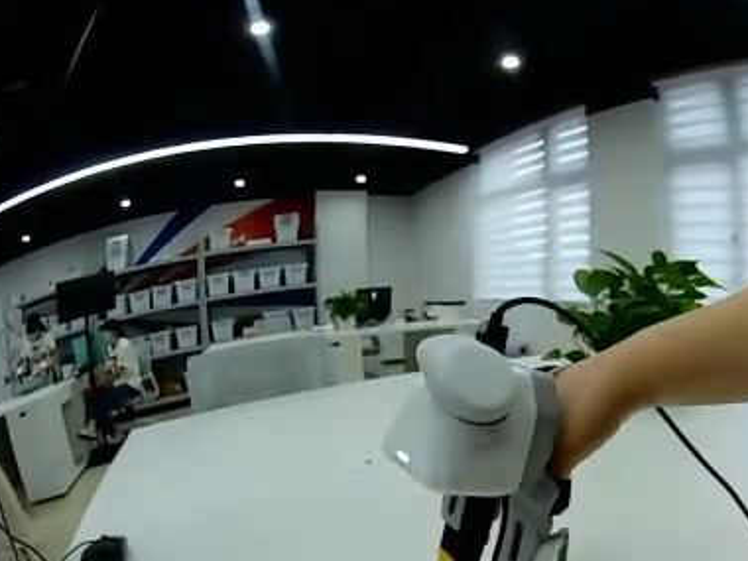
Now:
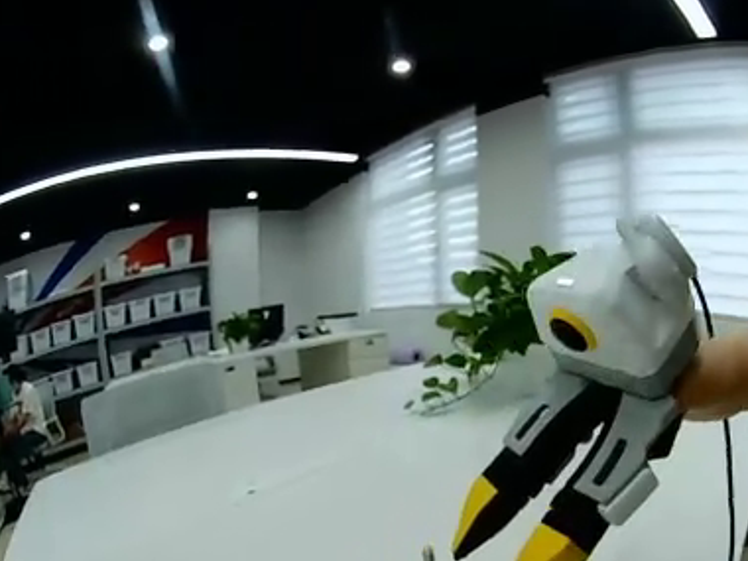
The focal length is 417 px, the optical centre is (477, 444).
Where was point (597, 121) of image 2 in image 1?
[706, 128]
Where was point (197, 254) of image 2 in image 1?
[304, 233]
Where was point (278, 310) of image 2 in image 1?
[386, 292]
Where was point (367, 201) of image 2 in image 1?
[476, 193]
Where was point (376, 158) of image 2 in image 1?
[487, 151]
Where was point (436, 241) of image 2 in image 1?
[547, 237]
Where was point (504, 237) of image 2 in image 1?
[618, 238]
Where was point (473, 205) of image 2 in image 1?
[585, 205]
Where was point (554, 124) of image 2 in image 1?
[664, 129]
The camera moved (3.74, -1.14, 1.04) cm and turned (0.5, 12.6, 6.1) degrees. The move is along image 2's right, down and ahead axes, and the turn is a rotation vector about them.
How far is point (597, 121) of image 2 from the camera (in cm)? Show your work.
In image 1: (706, 128)
Lens distortion: too large to triangulate
Estimated depth ≈ 202.4 cm
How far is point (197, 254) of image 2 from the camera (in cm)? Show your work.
In image 1: (304, 233)
Lens distortion: too large to triangulate
Estimated depth ≈ 327.0 cm
